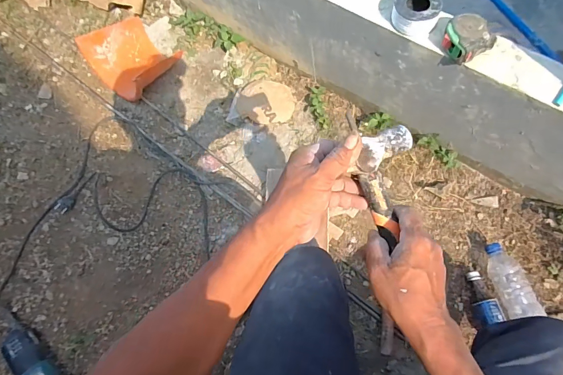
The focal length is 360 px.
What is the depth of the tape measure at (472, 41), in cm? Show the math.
Endpoints: (443, 49), (487, 24)
True size ≈ 9.1 cm
Size in the image = √((487 - 443)² + (49 - 24)²) = 51 px
Depth = focal length × true size / size in the image = 360 × 9.1 / 51 = 64.2 cm
